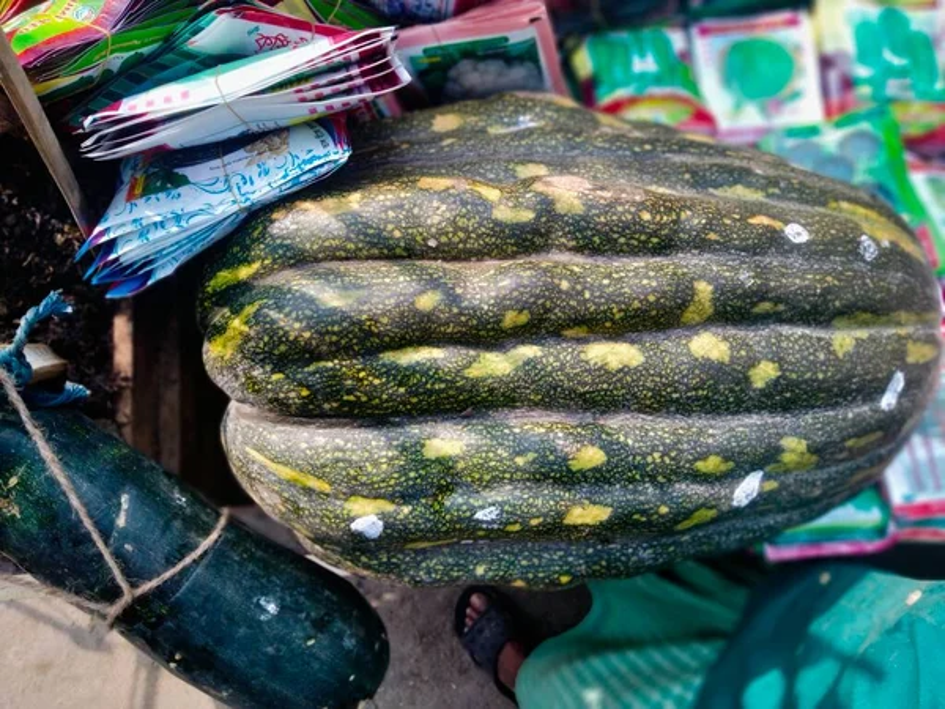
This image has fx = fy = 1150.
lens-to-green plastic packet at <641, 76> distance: 92.1 cm.
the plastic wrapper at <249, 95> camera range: 63.0 cm.
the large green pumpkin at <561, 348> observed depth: 65.3 cm.
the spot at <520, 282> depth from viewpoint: 64.2 cm.
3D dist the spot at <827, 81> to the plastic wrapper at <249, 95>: 54.0 cm.
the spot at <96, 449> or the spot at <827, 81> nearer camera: The spot at <96, 449>.
